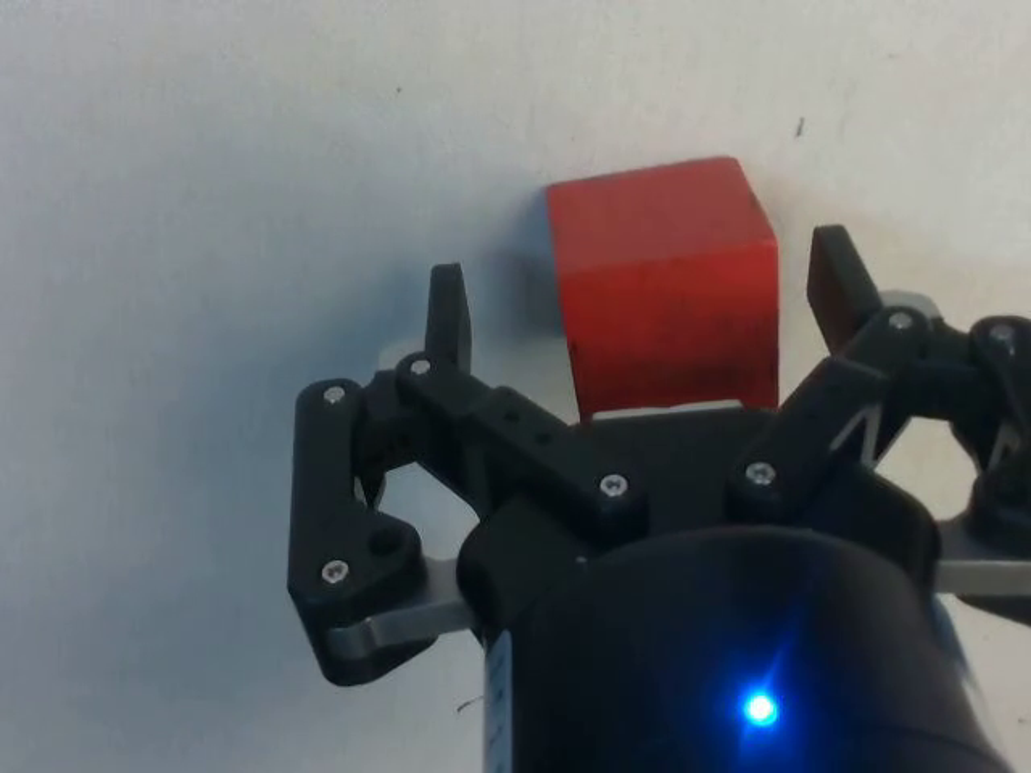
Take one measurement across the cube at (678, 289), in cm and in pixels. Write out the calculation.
Physical span ≈ 4.9 cm
Edge pixels: (557, 303), (778, 278)
Span in pixels = √((778 - 557)² + (303 - 278)²) = 222 px
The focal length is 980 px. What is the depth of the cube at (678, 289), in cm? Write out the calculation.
Depth = focal length × physical span / span in pixels = 980 × 4.9 / 222 = 21.6 cm
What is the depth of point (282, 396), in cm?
30.4
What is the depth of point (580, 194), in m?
0.252
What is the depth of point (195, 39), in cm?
24.2
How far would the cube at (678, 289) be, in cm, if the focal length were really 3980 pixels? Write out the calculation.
Depth = focal length × physical span / span in pixels = 3980 × 4.9 / 222 = 87.8 cm
